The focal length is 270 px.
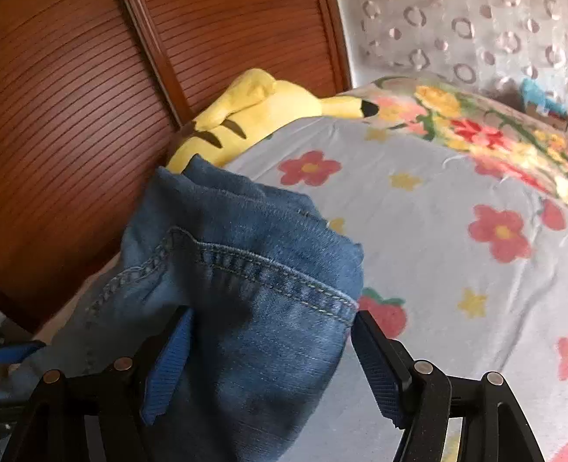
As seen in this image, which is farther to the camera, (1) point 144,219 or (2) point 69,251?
(2) point 69,251

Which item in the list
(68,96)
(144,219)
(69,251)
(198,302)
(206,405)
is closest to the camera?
(206,405)

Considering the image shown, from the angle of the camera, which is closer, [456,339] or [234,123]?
[456,339]

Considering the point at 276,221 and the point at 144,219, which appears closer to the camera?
the point at 276,221

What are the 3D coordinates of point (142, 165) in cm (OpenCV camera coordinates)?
(-37.5, -17.9, 63.1)

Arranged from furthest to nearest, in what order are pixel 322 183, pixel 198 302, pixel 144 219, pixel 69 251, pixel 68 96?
pixel 69 251 → pixel 68 96 → pixel 322 183 → pixel 144 219 → pixel 198 302

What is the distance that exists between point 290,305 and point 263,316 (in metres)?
0.010

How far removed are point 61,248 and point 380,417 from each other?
765 mm

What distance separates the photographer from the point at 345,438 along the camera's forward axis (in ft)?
0.298

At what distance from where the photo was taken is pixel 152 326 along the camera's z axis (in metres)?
0.106

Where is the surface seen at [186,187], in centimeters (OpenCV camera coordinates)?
(-4.8, -2.2, 12.5)

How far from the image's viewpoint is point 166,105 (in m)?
0.607

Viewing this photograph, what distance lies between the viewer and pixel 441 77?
1.350 meters

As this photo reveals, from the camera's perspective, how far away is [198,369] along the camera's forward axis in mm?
92

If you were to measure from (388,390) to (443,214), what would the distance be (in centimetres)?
13.8

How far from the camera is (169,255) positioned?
117 mm

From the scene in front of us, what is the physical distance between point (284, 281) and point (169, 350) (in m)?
0.048

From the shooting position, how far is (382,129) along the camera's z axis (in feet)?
0.816

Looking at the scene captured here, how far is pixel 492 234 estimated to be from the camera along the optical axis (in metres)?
0.143

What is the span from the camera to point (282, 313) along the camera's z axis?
0.302 feet

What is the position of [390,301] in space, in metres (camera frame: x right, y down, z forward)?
(0.058, 0.037, 0.134)

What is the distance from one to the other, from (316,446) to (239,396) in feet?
0.160

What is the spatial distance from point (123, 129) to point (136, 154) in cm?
8.1
